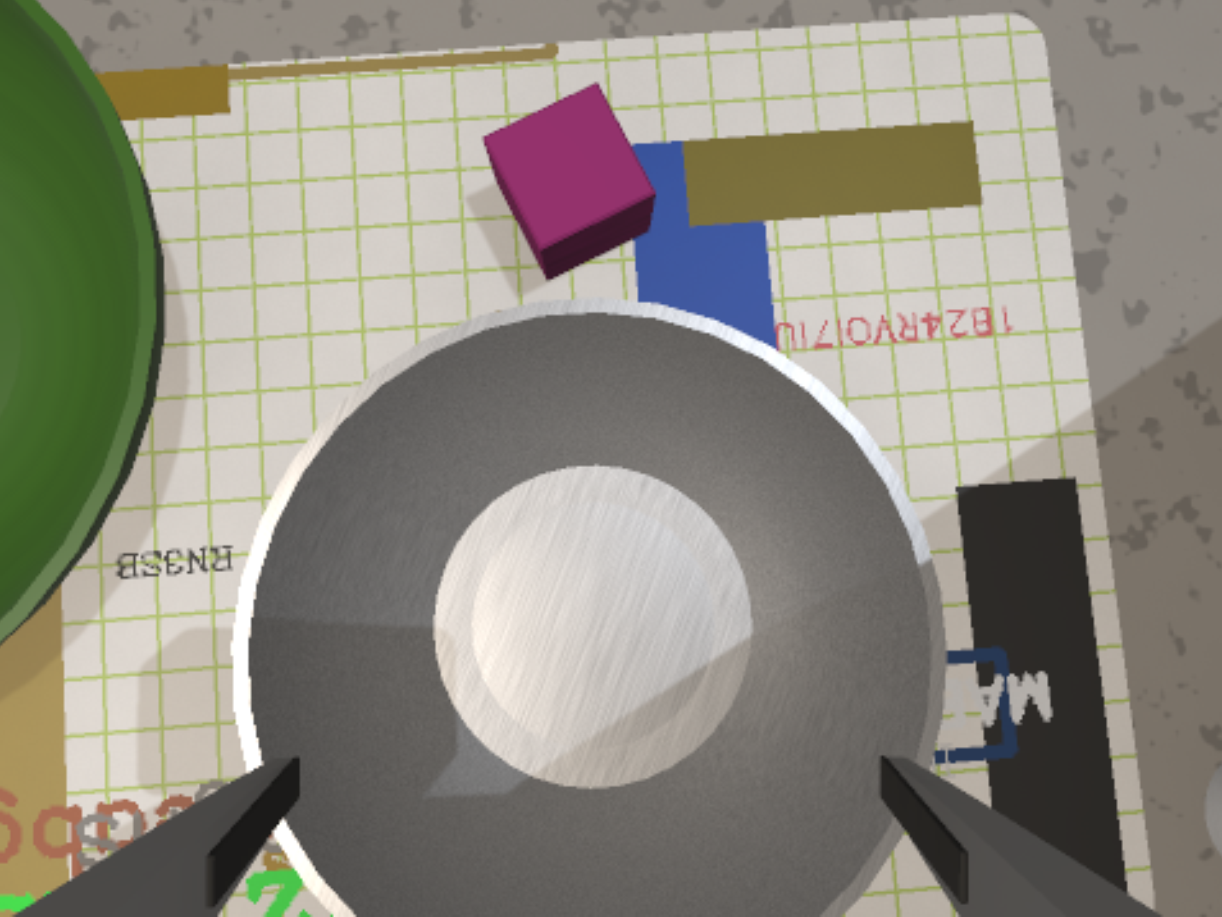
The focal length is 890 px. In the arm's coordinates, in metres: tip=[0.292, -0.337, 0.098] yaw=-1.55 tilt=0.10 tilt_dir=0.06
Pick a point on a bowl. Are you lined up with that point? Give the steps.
Bowl: pixel (590, 628)
Spot straight below the gripper: (593, 702)
Error right in the picture ≈ -0.001 m
Error up in the picture ≈ 0.016 m
Picture right, in the arm's axes = (cos(yaw), sin(yaw)) = (cos(-1.55), sin(-1.55)) = (0.021, -1.000)
Picture up, in the arm's axes = (-sin(yaw), cos(yaw)) = (1.000, 0.021)
Move = error right × picture right + error up × picture up = -0.001 × (0.021, -1.000) + 0.016 × (1.000, 0.021) = (0.016, 0.001) m
Target = tip + move = (0.292, -0.337) + (0.016, 0.001) = (0.308, -0.336) m
Distance to move = √(0.016² + 0.001²) = 0.016 m
Lined up (within 0.02 m)? 0.016 < 0.02, so yes
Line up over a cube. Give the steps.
Cube: pixel (572, 180)
Spot straight below the gripper: (593, 702)
Error right in the picture ≈ -0.005 m
Error up in the picture ≈ 0.114 m
Picture right, in the arm's axes = (cos(yaw), sin(yaw)) = (cos(-1.55), sin(-1.55)) = (0.021, -1.000)
Picture up, in the arm's axes = (-sin(yaw), cos(yaw)) = (1.000, 0.021)
Move = error right × picture right + error up × picture up = -0.005 × (0.021, -1.000) + 0.114 × (1.000, 0.021) = (0.114, 0.007) m
Target = tip + move = (0.292, -0.337) + (0.114, 0.007) = (0.406, -0.330) m
Distance to move = √(0.114² + 0.007²) = 0.114 m
Lined up before moving (within 0.02 m)? 0.114 ≥ 0.02, so no
